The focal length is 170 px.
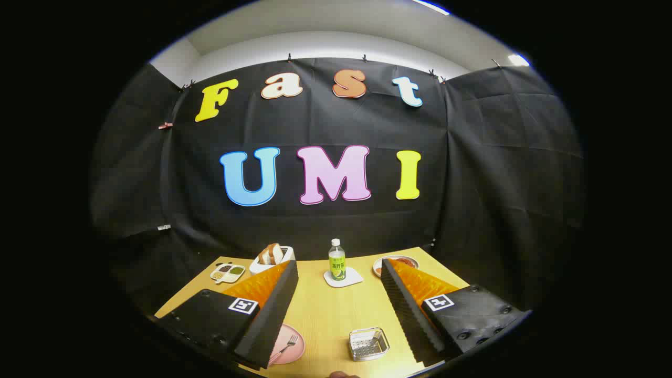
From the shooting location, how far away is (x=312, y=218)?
0.802 meters

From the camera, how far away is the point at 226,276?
58.1 cm

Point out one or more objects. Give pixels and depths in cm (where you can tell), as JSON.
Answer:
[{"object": "green-labelled bottle", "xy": [336, 261], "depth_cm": 57.6}, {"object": "small sectioned dish", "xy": [227, 272], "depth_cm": 62.3}, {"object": "wire cutlery holder", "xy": [369, 344]}, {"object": "wooden table", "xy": [325, 310], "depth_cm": 43.0}, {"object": "pink plate", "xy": [292, 351]}]

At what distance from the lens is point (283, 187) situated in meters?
0.761

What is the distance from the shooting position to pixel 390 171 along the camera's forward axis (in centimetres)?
79.3

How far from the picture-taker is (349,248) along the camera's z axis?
2.786ft

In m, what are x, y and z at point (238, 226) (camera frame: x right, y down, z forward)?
(-0.538, 0.181, 0.782)

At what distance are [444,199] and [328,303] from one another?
2.853 feet

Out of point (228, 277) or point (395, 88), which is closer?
point (228, 277)

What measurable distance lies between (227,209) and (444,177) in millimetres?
1192

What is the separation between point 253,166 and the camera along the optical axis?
728 mm

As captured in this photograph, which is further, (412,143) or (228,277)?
(412,143)

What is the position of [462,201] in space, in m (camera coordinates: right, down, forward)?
(0.681, 0.034, 0.785)

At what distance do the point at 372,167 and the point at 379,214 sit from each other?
10.58 inches

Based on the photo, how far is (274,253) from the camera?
21.28 inches

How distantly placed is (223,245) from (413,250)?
1082 millimetres

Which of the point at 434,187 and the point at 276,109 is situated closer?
the point at 276,109

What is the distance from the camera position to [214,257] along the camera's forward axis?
817 millimetres
